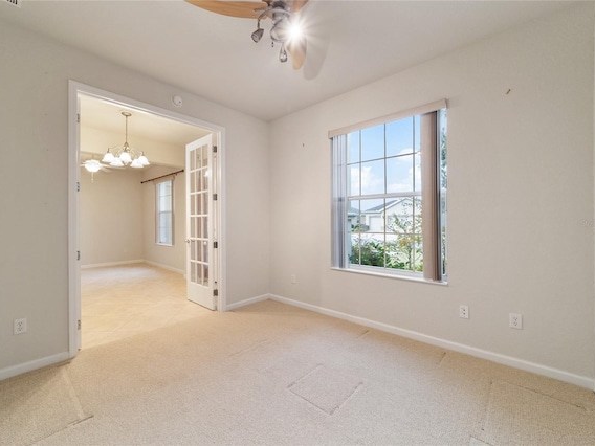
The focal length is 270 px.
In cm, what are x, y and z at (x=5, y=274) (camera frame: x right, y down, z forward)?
(-222, 39, 195)

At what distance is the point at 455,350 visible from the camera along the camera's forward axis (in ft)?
8.28

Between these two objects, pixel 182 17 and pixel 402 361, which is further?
pixel 402 361

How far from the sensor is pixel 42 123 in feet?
6.94

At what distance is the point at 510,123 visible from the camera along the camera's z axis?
2.28m

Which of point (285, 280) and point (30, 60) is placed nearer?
point (30, 60)

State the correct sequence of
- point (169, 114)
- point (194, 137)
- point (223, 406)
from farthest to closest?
point (194, 137) > point (169, 114) > point (223, 406)

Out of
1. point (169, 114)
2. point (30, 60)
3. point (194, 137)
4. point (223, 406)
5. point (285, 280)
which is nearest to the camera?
point (223, 406)

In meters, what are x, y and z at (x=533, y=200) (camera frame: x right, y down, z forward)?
(1.80, -0.17, 2.20)

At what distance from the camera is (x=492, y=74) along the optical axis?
2.35m

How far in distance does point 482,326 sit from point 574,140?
155 cm

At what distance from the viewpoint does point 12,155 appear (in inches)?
77.7

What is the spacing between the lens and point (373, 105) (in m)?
3.03

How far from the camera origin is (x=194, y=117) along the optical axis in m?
3.19

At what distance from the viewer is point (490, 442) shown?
1496 millimetres

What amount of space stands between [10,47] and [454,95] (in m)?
3.64

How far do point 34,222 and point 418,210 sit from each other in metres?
3.44

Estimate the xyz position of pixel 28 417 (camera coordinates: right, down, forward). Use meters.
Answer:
(-1.62, 1.17, 1.55)

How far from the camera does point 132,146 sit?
492 centimetres

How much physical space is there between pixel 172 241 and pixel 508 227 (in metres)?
6.55

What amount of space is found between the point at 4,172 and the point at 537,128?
405 centimetres

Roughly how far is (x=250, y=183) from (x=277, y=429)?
2.99 m

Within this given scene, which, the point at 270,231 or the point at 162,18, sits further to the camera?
the point at 270,231
